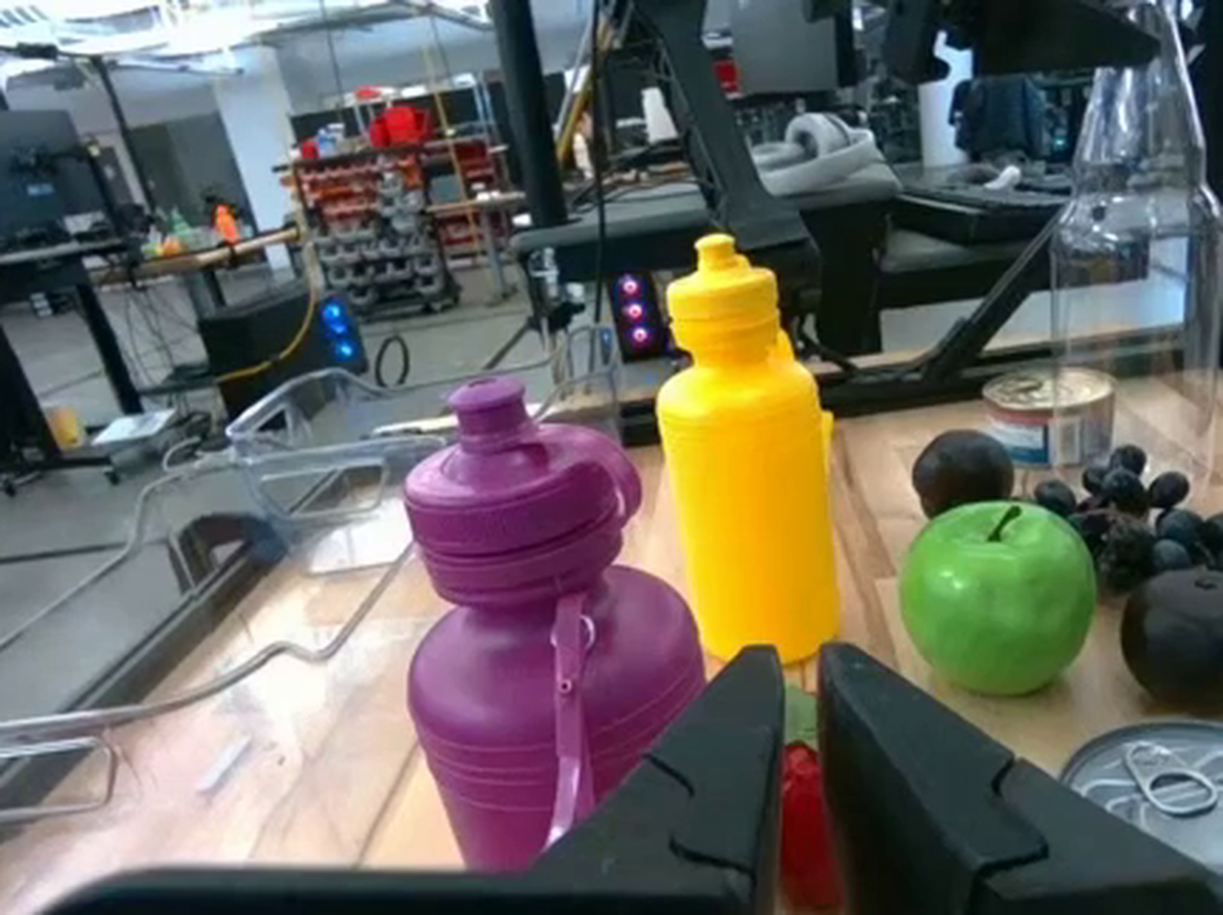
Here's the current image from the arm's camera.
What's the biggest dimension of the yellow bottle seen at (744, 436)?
About 7.7 in
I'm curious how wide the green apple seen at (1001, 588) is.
About 3.0 in
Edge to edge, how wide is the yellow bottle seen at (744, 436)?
About 2.8 in
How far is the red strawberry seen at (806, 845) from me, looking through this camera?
About 11.3 in
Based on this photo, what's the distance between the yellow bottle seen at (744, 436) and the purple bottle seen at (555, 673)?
About 8.2 in
